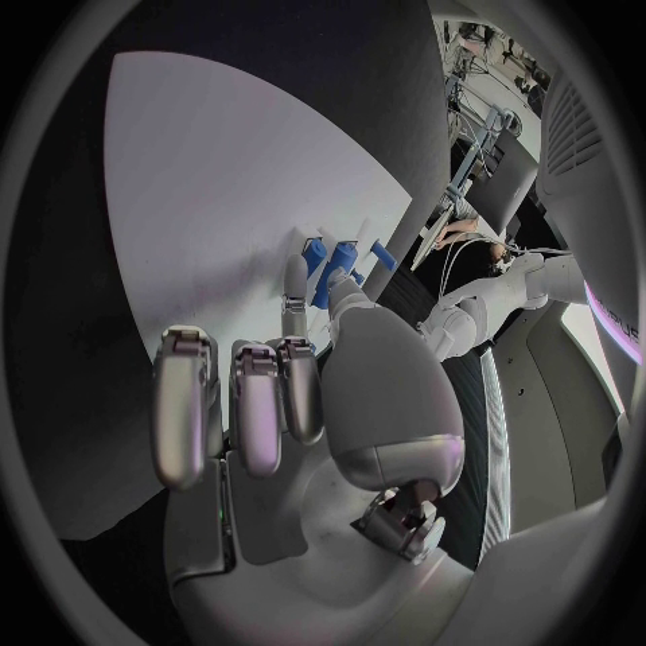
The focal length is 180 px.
**Which of the spot at pixel (458, 151) or the spot at pixel (446, 333) is the shorter distance from the camera? Answer in a sentence.**
The spot at pixel (458, 151) and the spot at pixel (446, 333) differ in depth, and the closer of them is the spot at pixel (446, 333).

**What's the depth of the spot at pixel (460, 206) in this frame? (in centimeters) Answer in a sentence.**
Relative to the camera, the spot at pixel (460, 206) sits at a depth of 102.6 cm.

**Tell me: the spot at pixel (316, 335) or the spot at pixel (295, 232), which is nearer the camera? Answer in a sentence.**
Measured from the camera, the closer of the spot at pixel (316, 335) and the spot at pixel (295, 232) is the spot at pixel (295, 232).

**Is the spot at pixel (209, 233) nearer the camera than the spot at pixel (368, 148) is?**
Yes.

